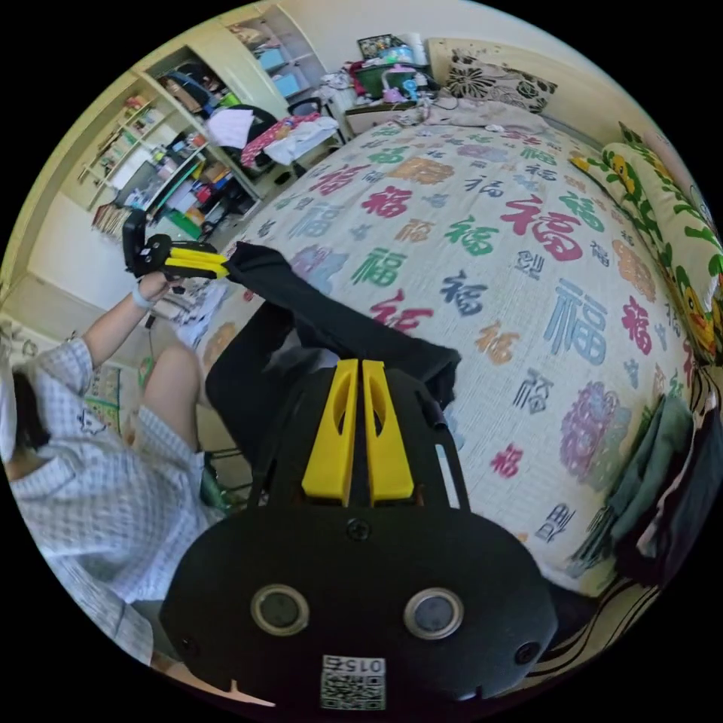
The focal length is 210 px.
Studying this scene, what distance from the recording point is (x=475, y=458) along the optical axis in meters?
0.268

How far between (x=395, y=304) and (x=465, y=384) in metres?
0.182

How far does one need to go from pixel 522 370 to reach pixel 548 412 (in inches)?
3.12

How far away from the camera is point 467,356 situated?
306 mm

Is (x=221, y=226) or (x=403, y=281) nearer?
(x=403, y=281)

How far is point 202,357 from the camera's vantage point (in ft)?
1.699

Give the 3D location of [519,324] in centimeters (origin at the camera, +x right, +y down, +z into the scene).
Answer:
(25.8, -7.0, 28.8)

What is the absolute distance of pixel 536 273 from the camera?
0.957 ft

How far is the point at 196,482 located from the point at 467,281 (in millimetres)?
769

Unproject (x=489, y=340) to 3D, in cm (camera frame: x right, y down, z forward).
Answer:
(20.1, -4.3, 30.0)

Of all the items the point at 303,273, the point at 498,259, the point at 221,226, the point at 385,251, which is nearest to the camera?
the point at 498,259

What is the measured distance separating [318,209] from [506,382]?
0.650 meters

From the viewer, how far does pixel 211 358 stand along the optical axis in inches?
19.80

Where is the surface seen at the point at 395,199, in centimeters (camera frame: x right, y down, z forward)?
(8.4, -43.1, 44.0)

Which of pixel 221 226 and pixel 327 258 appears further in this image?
pixel 221 226

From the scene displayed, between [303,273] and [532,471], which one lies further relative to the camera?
[303,273]

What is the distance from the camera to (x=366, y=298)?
1.275ft

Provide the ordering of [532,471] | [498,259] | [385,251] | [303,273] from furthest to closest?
[303,273] → [385,251] → [498,259] → [532,471]

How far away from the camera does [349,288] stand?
408 mm

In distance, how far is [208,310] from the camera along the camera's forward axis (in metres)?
0.541

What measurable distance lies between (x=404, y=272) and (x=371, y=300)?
8.5 centimetres

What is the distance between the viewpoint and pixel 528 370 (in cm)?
26.9

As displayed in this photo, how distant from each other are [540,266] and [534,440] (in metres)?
0.317
